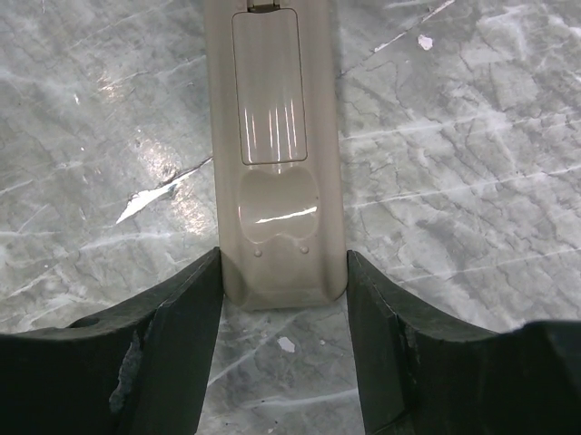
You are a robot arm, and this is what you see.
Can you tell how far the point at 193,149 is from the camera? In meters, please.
0.15 m
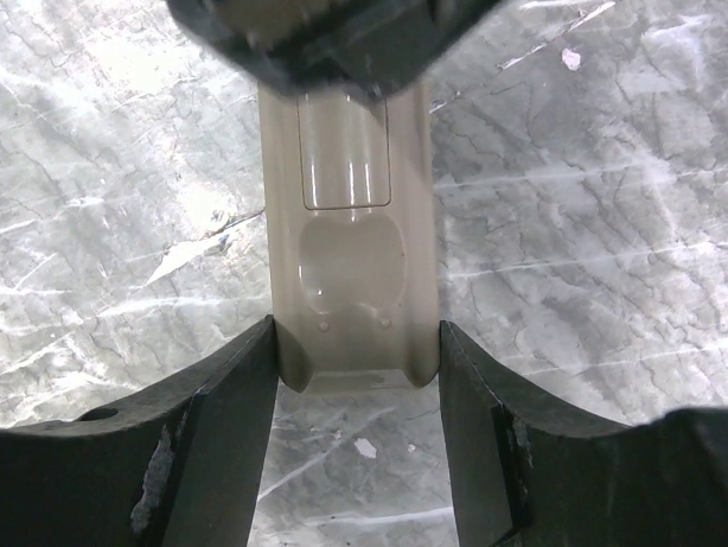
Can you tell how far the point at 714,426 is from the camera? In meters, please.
0.03 m
